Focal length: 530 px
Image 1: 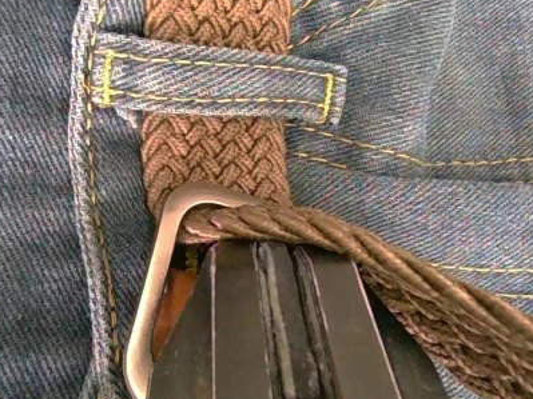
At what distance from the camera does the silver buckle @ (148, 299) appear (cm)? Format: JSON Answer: {"estimate_cm": 8.3}
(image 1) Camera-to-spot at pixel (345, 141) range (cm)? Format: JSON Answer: {"estimate_cm": 11.2}
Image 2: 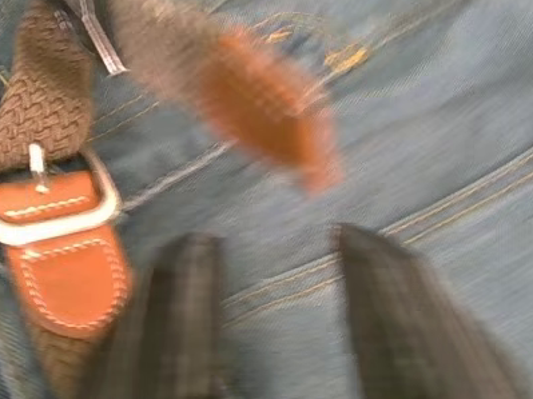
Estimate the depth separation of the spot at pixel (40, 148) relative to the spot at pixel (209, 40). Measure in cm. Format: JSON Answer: {"estimate_cm": 5.6}
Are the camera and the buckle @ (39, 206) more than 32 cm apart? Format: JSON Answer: {"estimate": false}
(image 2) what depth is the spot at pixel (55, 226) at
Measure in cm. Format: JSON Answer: {"estimate_cm": 13.7}
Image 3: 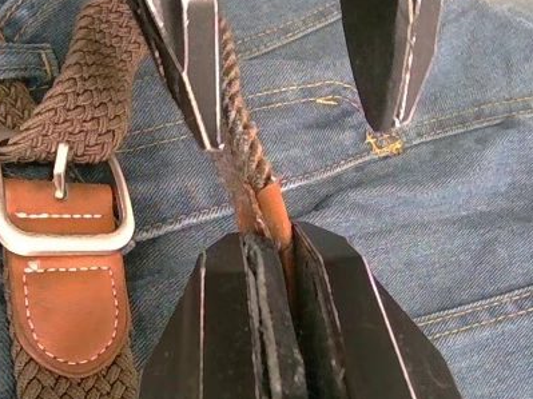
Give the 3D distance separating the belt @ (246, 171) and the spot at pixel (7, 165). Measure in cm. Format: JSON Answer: {"estimate_cm": 8.3}
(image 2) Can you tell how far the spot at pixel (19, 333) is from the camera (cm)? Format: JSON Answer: {"estimate_cm": 14.0}
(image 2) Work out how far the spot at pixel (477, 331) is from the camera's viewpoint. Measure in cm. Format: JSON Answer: {"estimate_cm": 6.8}
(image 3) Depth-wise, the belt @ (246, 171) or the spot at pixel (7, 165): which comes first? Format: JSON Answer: {"estimate": "belt @ (246, 171)"}
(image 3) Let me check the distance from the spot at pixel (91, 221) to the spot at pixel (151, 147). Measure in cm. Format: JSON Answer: {"estimate_cm": 4.4}
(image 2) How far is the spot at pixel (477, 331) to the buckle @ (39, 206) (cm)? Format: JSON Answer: {"estimate_cm": 11.8}
